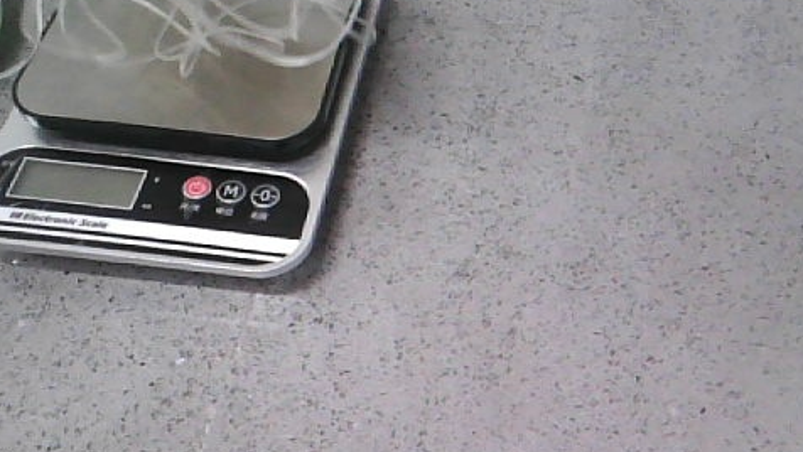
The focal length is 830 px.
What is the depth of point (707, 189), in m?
0.384
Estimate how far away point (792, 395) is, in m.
0.329
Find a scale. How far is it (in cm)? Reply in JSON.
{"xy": [118, 162], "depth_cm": 35.7}
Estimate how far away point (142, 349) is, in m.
0.336
